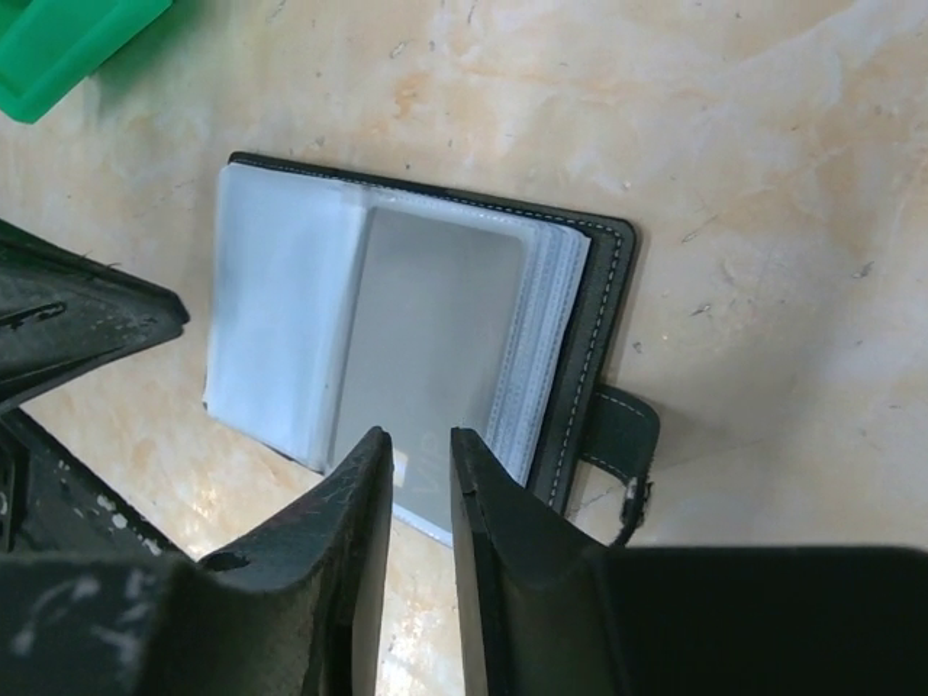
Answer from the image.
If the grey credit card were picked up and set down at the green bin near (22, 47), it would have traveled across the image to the left.
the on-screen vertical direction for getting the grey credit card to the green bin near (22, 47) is up
